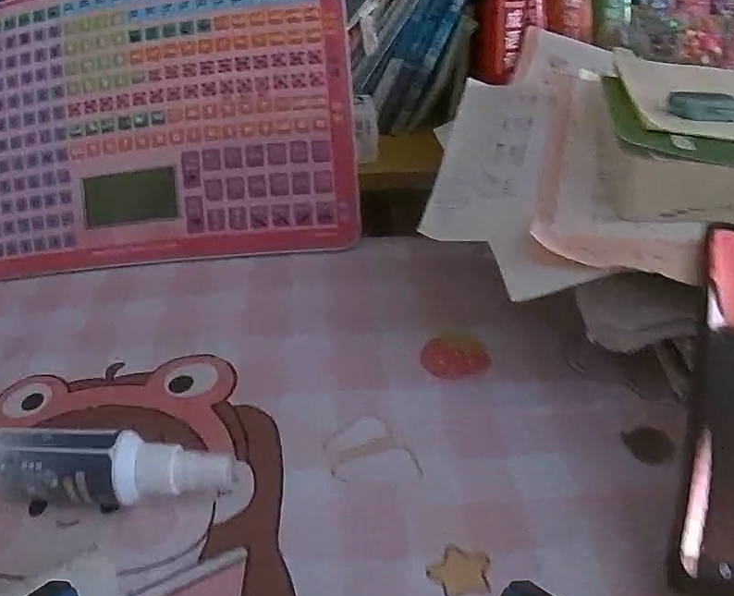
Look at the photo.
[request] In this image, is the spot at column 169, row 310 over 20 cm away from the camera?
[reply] yep
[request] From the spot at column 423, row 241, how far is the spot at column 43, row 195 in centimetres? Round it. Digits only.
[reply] 27
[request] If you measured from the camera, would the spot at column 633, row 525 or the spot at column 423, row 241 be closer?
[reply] spot at column 633, row 525
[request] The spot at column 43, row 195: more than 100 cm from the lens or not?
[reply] nope
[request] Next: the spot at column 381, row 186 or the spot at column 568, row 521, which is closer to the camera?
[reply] spot at column 568, row 521
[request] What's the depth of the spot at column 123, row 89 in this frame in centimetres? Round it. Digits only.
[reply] 45
